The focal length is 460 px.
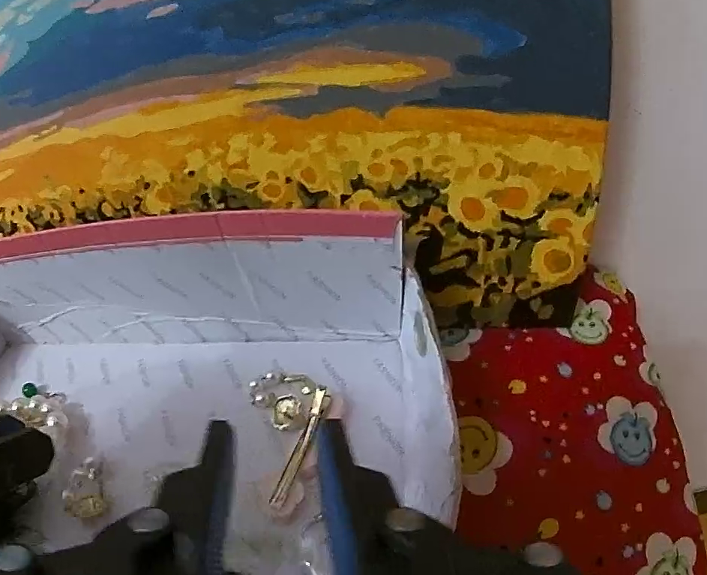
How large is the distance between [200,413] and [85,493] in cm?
7.1

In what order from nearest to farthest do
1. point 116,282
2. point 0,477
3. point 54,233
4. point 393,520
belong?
point 393,520 → point 0,477 → point 54,233 → point 116,282

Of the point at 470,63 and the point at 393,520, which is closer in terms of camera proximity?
the point at 393,520

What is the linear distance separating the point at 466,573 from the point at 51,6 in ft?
0.84

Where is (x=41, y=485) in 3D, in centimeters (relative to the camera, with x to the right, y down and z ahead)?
(-15.2, 9.9, 17.4)

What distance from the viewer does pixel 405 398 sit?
21.2 centimetres

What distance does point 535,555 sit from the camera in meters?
0.07

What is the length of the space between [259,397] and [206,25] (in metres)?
0.17

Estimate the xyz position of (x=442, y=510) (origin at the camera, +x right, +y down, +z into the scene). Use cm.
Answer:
(3.0, 6.9, 13.1)

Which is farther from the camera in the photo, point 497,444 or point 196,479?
point 497,444

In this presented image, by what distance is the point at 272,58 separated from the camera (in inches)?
6.83

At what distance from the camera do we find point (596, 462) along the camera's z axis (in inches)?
7.06

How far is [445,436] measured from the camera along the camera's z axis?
0.15 meters

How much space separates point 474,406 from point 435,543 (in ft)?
0.47

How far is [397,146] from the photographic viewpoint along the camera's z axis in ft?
0.64

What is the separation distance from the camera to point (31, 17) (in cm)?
15.3

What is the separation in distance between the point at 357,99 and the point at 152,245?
0.11m

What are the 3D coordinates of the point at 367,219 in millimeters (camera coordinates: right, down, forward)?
(6, -26, 177)

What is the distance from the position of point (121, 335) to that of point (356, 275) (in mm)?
150

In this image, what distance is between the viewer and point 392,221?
17.6cm

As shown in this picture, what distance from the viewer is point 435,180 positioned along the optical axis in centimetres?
20.2

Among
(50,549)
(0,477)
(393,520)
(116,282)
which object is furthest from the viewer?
(116,282)

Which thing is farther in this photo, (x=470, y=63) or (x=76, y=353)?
(x=76, y=353)
